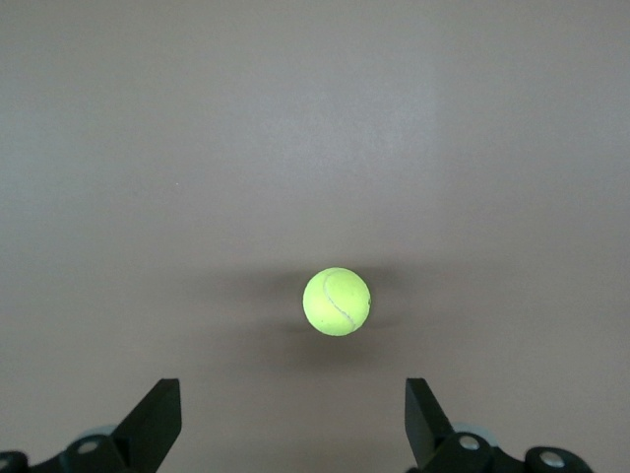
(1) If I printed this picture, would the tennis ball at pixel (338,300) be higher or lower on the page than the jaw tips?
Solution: The tennis ball at pixel (338,300) is higher in the picture.
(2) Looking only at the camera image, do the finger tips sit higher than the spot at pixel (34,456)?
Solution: Yes.
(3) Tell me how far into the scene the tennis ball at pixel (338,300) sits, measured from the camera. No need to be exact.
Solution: I'd estimate 35 centimeters.
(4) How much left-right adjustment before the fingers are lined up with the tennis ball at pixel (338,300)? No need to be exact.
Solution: 3 centimeters right, more or less.
